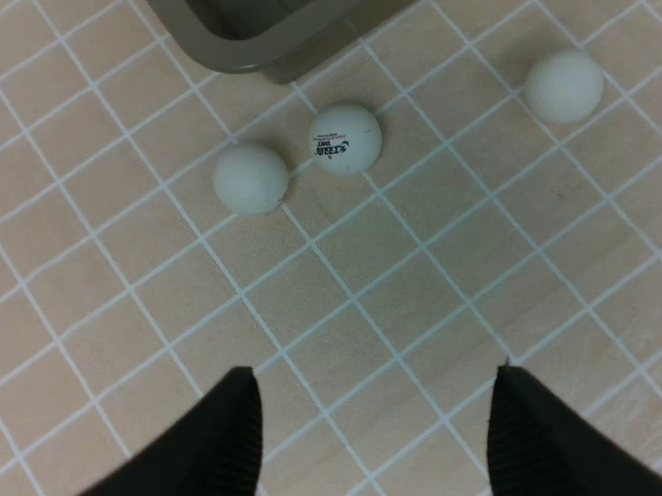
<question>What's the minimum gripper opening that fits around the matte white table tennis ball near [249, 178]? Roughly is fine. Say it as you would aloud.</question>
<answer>four centimetres</answer>
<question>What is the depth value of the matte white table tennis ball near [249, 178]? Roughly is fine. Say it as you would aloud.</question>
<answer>thirty-two centimetres</answer>
